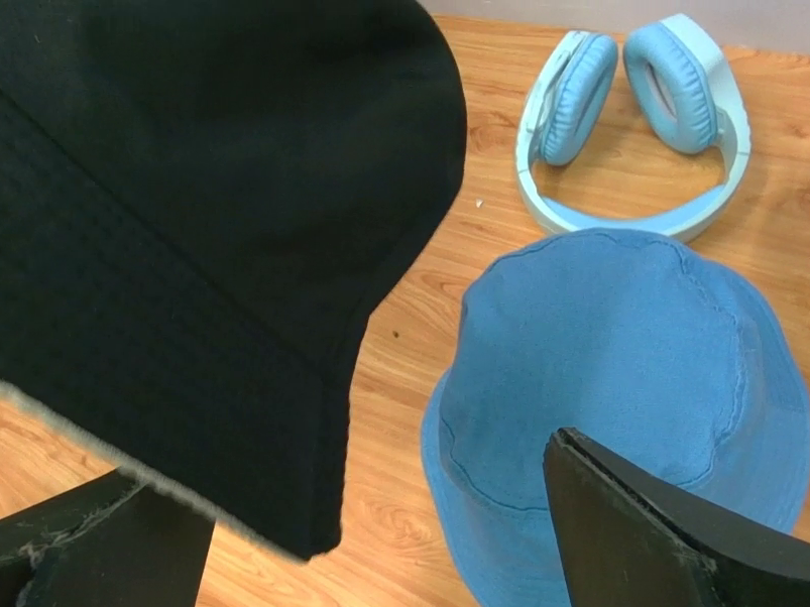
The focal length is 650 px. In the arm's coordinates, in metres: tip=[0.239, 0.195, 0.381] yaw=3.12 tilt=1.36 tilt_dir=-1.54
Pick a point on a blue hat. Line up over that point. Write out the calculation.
Blue hat: at (624, 346)
Where the gripper would land: (500, 589)
Offset right in the picture ≈ 0.075 m
Offset up in the picture ≈ 0.086 m
Picture right, in the arm's axes = (cos(yaw), sin(yaw)) = (cos(3.12), sin(3.12)) = (-1.000, 0.022)
Picture up, in the arm's axes = (-sin(yaw), cos(yaw)) = (-0.022, -1.000)
Move = offset right × picture right + offset up × picture up = 0.075 × (-1.000, 0.022) + 0.086 × (-0.022, -1.000) = (-0.077, -0.084) m
Target = tip + move = (0.239, 0.195) + (-0.077, -0.084) = (0.162, 0.111) m
Distance to move = √((-0.077)² + (-0.084)²) = 0.114 m
Lined up before moving (within 0.02 m)? 0.114 ≥ 0.02, so no
